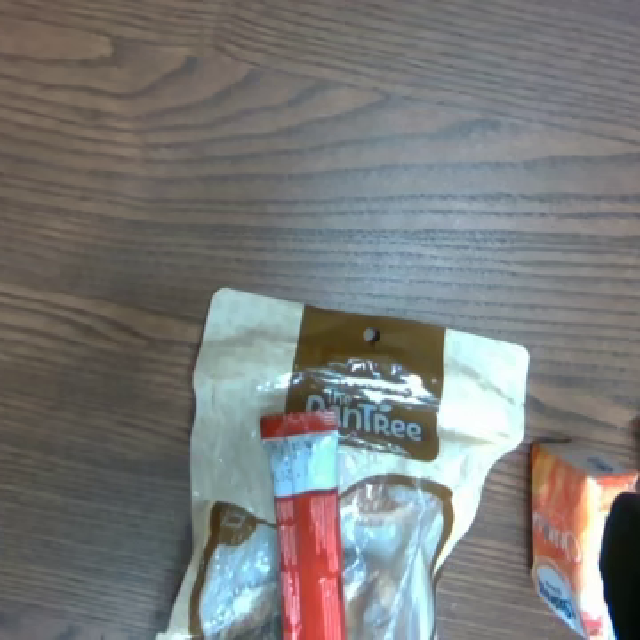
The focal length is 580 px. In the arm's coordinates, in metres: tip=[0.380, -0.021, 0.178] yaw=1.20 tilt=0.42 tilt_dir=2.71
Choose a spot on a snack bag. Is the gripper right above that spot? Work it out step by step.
Snack bag: at (420, 384)
Spot straight below the gripper: (279, 384)
Gap right in the picture ≈ 0.065 m
Gap up in the picture ≈ -0.001 m
Picture right, in the arm's axes = (cos(yaw), sin(yaw)) = (cos(1.20), sin(1.20)) = (0.362, 0.932)
Picture up, in the arm's axes = (-sin(yaw), cos(yaw)) = (-0.932, 0.362)
Move = gap right · picture right + gap up · picture up = 0.065 · (0.362, 0.932) + (-0.001) · (-0.932, 0.362) = (0.024, 0.060) m
Goal = tip + move = (0.380, -0.021) + (0.024, 0.060) = (0.404, 0.039) m
Distance to move = √(0.024² + 0.060²) = 0.065 m
Lined up (within 0.02 m)? 0.065 ≥ 0.02, so no
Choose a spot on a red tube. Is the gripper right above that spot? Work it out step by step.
Red tube: at (297, 434)
Spot straight below the gripper: (279, 384)
Gap right in the picture ≈ 0.008 m
Gap up in the picture ≈ -0.020 m
Picture right, in the arm's axes = (cos(yaw), sin(yaw)) = (cos(1.20), sin(1.20)) = (0.362, 0.932)
Picture up, in the arm's axes = (-sin(yaw), cos(yaw)) = (-0.932, 0.362)
Move = gap right · picture right + gap up · picture up = 0.008 · (0.362, 0.932) + (-0.020) · (-0.932, 0.362) = (0.022, 0.000) m
Goal = tip + move = (0.380, -0.021) + (0.022, 0.000) = (0.402, -0.021) m
Distance to move = √(0.022² + 0.000²) = 0.022 m
Lined up (within 0.02 m)? 0.022 ≥ 0.02, so no
